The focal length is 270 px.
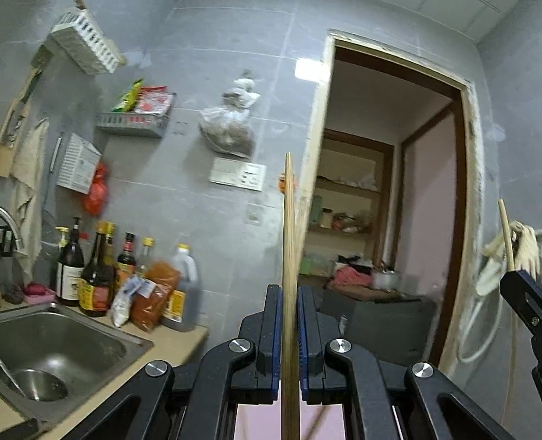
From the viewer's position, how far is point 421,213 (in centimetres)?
161.2

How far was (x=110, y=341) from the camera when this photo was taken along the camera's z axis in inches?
20.91

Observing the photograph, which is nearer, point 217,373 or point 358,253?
point 217,373

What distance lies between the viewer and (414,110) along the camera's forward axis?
178.8 cm

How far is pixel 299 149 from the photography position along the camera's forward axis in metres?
0.87

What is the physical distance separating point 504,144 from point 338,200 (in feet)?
4.96

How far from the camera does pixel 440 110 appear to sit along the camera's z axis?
1412 millimetres

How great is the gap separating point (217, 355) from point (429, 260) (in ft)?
5.45

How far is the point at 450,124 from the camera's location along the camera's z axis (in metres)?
1.32

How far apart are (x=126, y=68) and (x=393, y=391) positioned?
117.5 cm

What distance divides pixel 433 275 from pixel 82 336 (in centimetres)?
163.2

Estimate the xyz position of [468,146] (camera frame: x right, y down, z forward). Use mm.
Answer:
(880, -336, 934)

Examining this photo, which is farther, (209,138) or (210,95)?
(210,95)

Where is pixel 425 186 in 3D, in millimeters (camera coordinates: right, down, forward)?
(1039, -229, 1595)

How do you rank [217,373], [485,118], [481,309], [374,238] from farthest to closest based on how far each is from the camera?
[374,238] > [485,118] > [481,309] > [217,373]

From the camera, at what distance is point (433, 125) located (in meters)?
1.52

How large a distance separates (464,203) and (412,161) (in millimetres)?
1028

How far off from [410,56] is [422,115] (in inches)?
35.44

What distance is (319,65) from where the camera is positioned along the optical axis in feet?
3.00

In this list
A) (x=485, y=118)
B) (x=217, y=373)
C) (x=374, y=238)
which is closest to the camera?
(x=217, y=373)

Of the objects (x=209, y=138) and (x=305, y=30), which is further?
(x=305, y=30)

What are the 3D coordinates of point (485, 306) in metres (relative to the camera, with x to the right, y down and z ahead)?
(0.860, 0.347, 0.787)

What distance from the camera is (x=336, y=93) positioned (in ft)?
6.37
